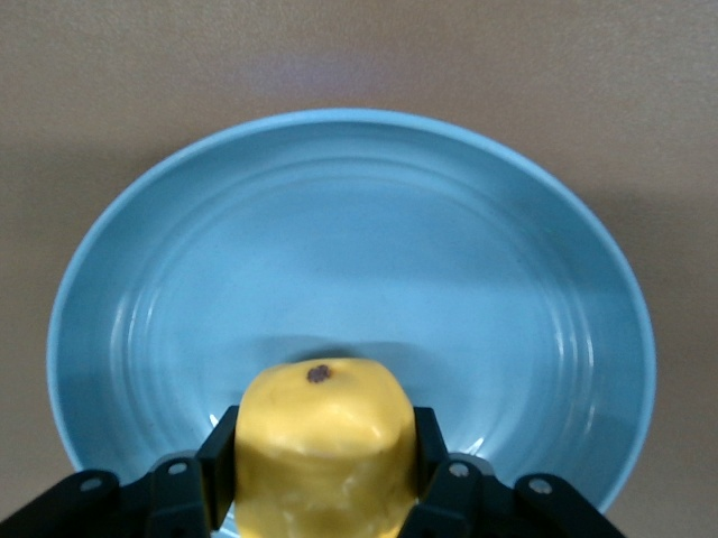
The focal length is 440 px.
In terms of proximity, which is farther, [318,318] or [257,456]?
[318,318]

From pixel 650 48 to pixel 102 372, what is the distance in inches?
8.25

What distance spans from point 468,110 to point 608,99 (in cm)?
4.4

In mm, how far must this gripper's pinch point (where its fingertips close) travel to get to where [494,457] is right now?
65

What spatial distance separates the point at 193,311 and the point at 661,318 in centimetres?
17.0

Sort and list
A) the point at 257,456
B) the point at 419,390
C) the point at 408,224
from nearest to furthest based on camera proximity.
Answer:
the point at 257,456
the point at 408,224
the point at 419,390

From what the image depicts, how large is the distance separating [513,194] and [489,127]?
0.078 feet

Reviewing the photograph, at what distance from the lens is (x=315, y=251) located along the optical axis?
0.480 ft

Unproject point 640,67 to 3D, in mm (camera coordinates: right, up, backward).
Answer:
(85, 62, -132)

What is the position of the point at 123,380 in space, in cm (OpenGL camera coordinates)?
(-8.8, -4.1, -16.0)

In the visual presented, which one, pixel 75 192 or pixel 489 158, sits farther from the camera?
pixel 75 192

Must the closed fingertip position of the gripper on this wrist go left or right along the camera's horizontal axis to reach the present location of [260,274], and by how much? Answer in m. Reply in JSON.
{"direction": "left", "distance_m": 0.024}

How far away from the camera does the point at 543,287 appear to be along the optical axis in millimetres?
145

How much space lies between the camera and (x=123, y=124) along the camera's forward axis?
139mm

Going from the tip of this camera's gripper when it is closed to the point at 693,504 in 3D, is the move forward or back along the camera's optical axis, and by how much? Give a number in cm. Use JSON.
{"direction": "forward", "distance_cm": 2.3}

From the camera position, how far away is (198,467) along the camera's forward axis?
0.114 meters

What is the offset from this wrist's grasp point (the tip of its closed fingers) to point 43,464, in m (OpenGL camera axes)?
(-0.127, -0.024, -0.023)

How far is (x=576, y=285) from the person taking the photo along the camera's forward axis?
141 millimetres

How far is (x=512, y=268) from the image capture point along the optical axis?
14.5cm

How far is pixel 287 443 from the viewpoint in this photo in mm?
119

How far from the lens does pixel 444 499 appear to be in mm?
101

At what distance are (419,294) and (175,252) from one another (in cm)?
8.3

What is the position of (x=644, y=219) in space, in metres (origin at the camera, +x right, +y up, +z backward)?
(0.096, 0.018, -0.147)

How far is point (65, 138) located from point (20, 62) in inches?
0.95

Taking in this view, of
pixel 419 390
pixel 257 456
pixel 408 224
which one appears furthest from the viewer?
pixel 419 390

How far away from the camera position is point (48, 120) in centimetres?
14.0
